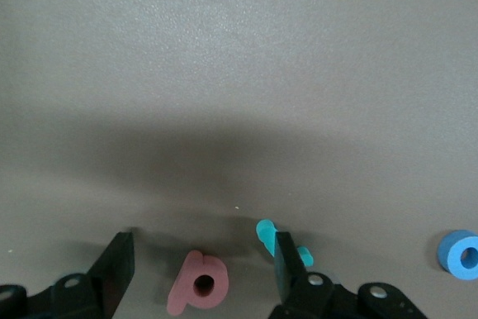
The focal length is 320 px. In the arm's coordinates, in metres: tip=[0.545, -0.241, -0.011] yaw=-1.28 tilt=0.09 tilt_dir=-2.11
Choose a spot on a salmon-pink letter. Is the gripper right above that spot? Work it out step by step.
Salmon-pink letter: pixel (200, 283)
Going straight down, the gripper lands at: (203, 245)
Error right in the picture ≈ -0.003 m
Error up in the picture ≈ -0.020 m
Picture right, in the arm's axes = (cos(yaw), sin(yaw)) = (cos(-1.28), sin(-1.28)) = (0.287, -0.958)
Picture up, in the arm's axes = (-sin(yaw), cos(yaw)) = (0.958, 0.287)
Move = error right × picture right + error up × picture up = -0.003 × (0.287, -0.958) + (-0.020) × (0.958, 0.287) = (-0.020, -0.003) m
New position = tip + move = (0.545, -0.241) + (-0.020, -0.003) = (0.525, -0.244) m
Distance to move = √((-0.020)² + (-0.003)²) = 0.02022 m
Lined up (within 0.02 m)? 0.02022 ≥ 0.02, so no
